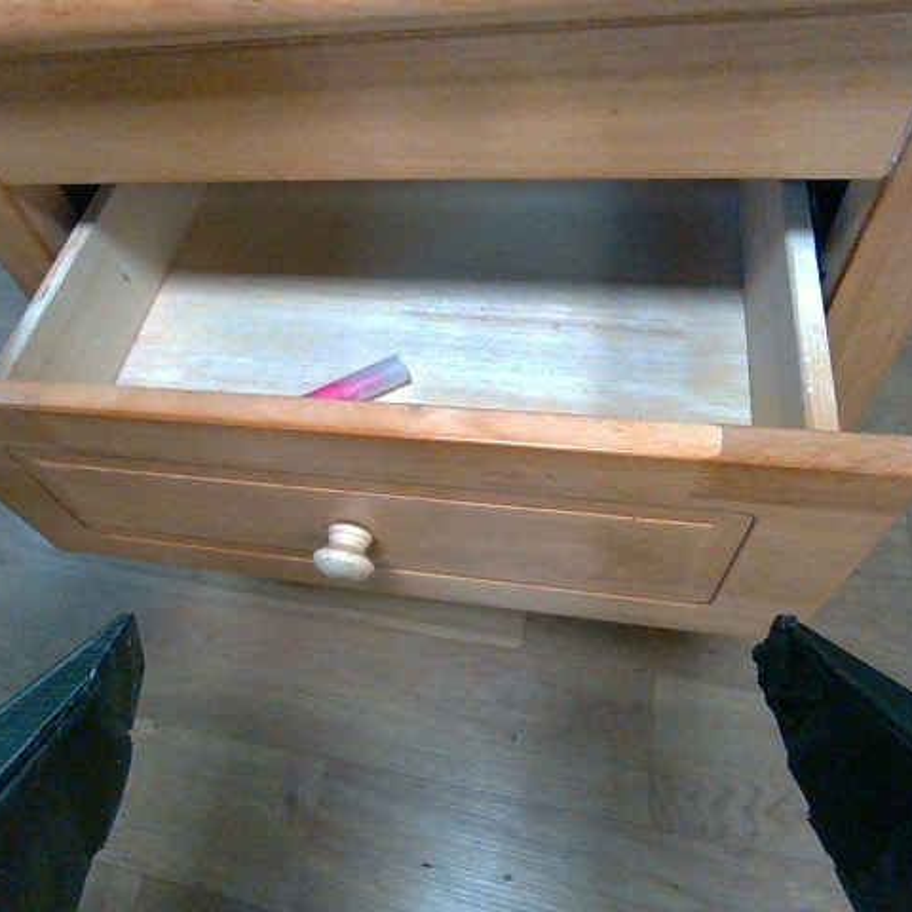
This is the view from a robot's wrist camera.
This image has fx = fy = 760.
**Question:** Is the round knob located at x=346, y=551 on the gripper's line, within 4 cm?
**Answer:** No

**Question:** how much further does the gripper need to advance to be level with the round knob located at x=346, y=551
Measure in centimeters.
**Answer:** 16.4 cm

**Question:** Would the tool's pointing direction hit within 4 cm of the drawer located at x=394, y=498?
**Answer:** No

**Question:** sideways move needed to align with the pink marker located at x=360, y=380? Measure in centimeters.
**Answer:** Left: 1.6 cm

**Question:** How far in the gripper's pointing direction does the drawer located at x=394, y=498 lie beyond the fingertips? Measure in centimeters.
**Answer:** 16.0 cm

**Question:** How much further along its pointing direction must the tool tip go to reach the level of the pink marker located at x=360, y=380? Measure in centimeters.
**Answer:** 27.7 cm

